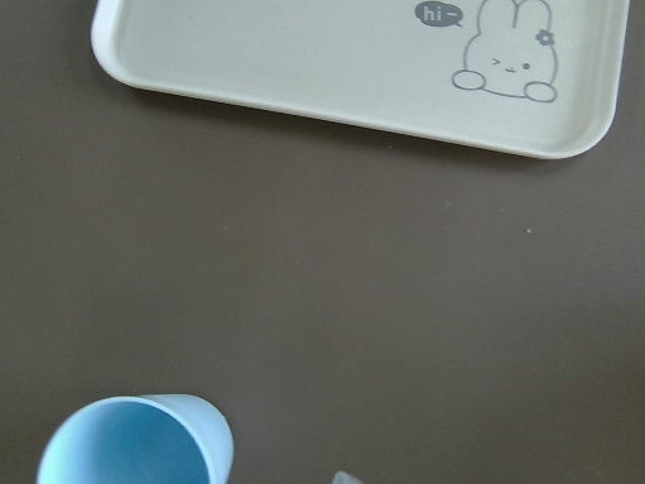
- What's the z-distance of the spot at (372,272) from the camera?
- Close to 33.2 centimetres.
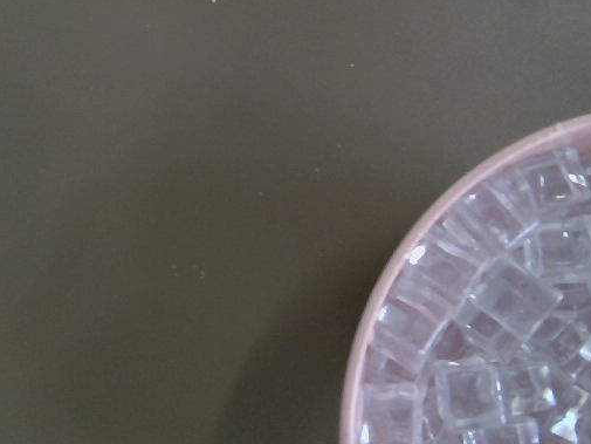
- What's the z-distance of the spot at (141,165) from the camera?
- Close to 26.1 centimetres.
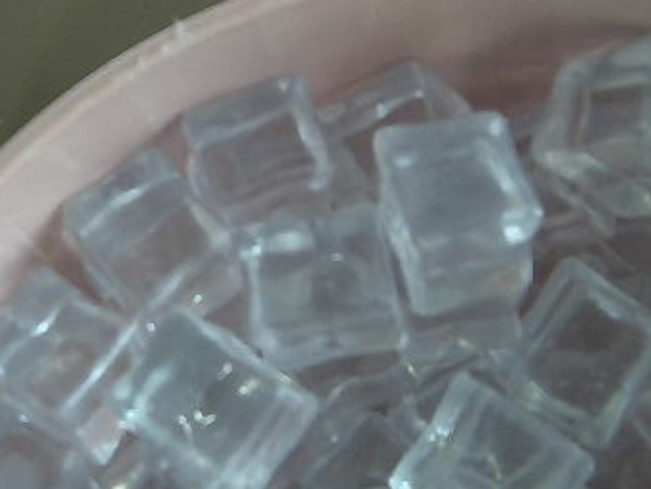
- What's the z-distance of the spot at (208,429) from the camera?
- Close to 14.7 centimetres.
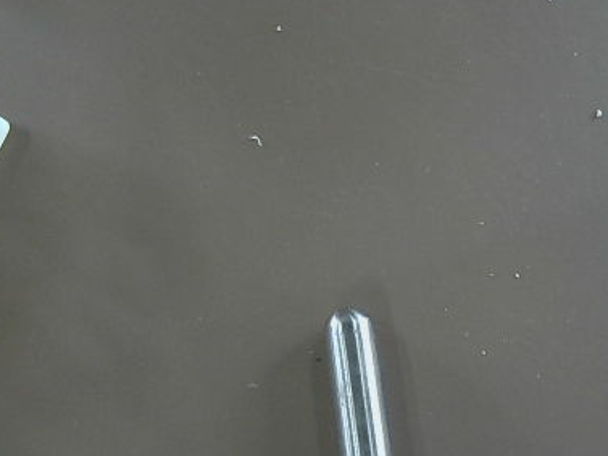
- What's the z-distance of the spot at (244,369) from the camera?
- Close to 36.5 centimetres.
